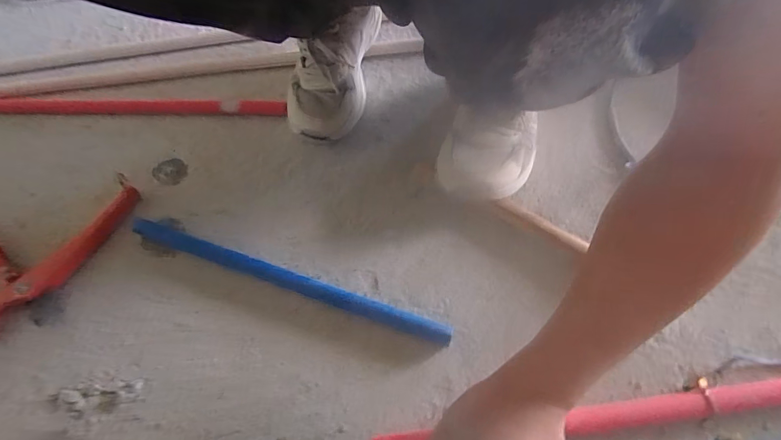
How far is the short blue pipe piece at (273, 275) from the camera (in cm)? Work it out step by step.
Edges: (133, 222), (451, 339)
Physical size: about 37.9 cm
Size in pixels = sqrt((451 - 133)^2 + (339 - 222)^2) = 339 px
Focal length: about 400 px
Distance from the camera = focal length * physical size / size in pixels = 400 * 37.9 / 339 = 44.7 cm
